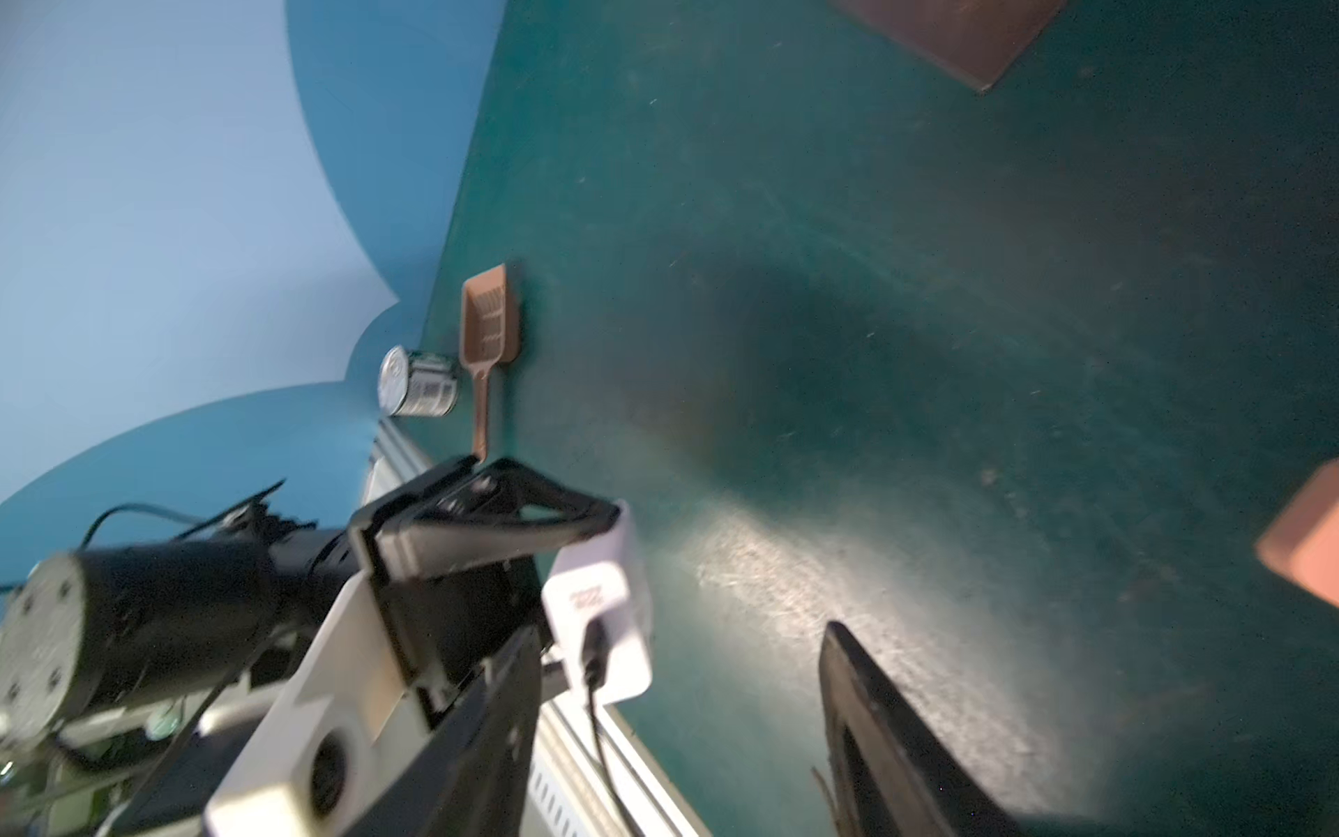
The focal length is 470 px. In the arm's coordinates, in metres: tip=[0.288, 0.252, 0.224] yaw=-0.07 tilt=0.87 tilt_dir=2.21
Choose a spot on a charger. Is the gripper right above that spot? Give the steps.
Charger: pixel (597, 577)
Going straight down, the gripper lands at: (908, 539)
Offset right in the picture ≈ -0.062 m
Offset up in the picture ≈ 0.002 m
Picture right, in the arm's axes = (cos(yaw), sin(yaw)) = (cos(-0.07), sin(-0.07)) = (0.998, -0.070)
Picture up, in the arm's axes = (-sin(yaw), cos(yaw)) = (0.070, 0.998)
Move = offset right * picture right + offset up * picture up = -0.062 * (0.998, -0.070) + 0.002 * (0.070, 0.998) = (-0.062, 0.006) m
Goal = tip + move = (0.288, 0.252) + (-0.062, 0.006) = (0.226, 0.258) m
Distance to move = sqrt((-0.062)^2 + 0.006^2) = 0.062 m
Lined up (within 0.02 m)? 0.062 >= 0.02, so no
